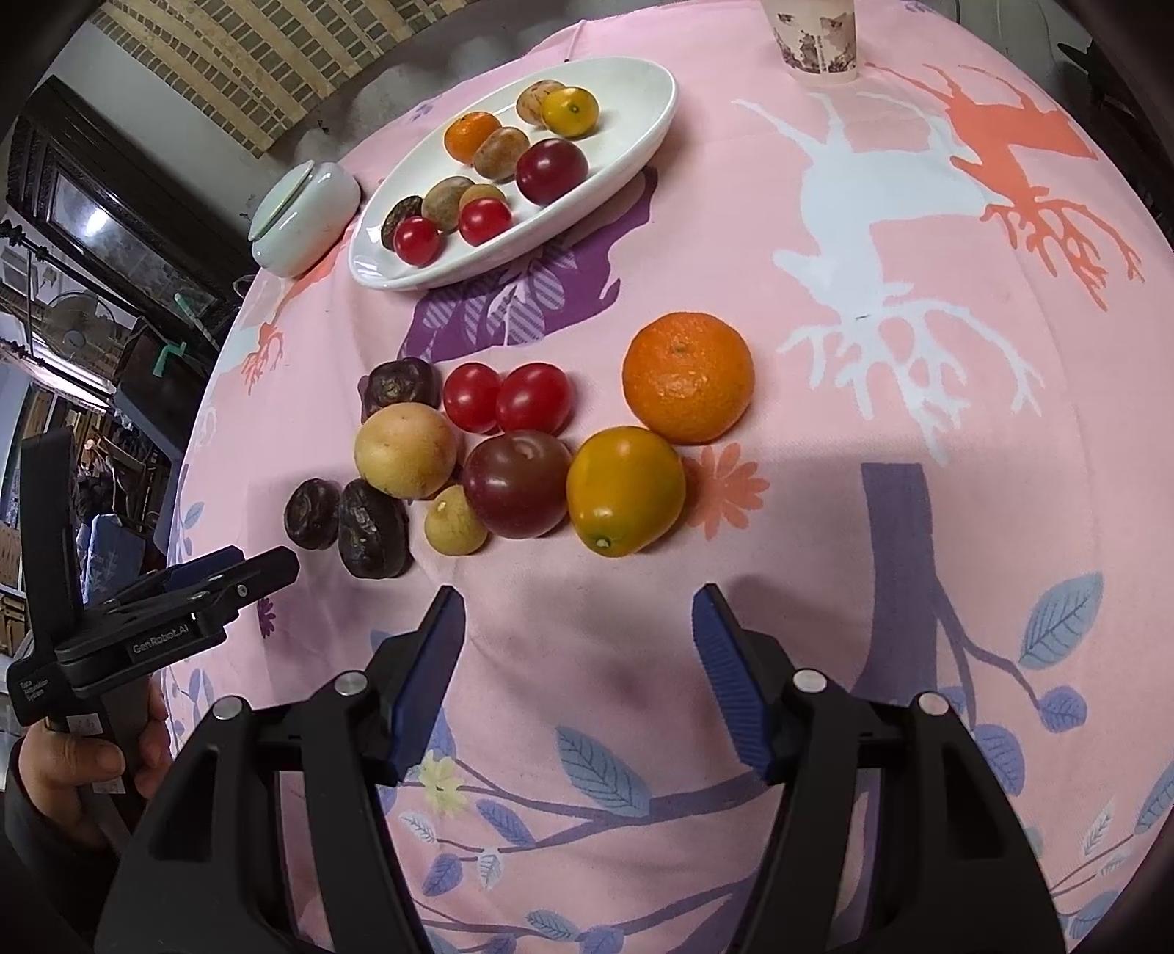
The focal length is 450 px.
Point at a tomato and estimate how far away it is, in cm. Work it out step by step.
Position in the image: (536, 398)
Opposite edges: (497, 396), (573, 399)
Span in pixels = √((573 - 497)² + (399 - 396)²) = 76 px
Physical span ≈ 3.0 cm
Distance = focal length · physical span / span in pixels = 450 · 3.0 / 76 = 17.8 cm
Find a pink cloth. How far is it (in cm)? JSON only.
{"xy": [939, 498], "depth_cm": 11.4}
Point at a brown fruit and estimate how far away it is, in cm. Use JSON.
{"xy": [499, 153], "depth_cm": 23.4}
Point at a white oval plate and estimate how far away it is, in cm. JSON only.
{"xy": [637, 117], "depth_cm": 22.3}
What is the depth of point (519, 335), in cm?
21.1
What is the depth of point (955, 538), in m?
0.108
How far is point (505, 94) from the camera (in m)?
0.283
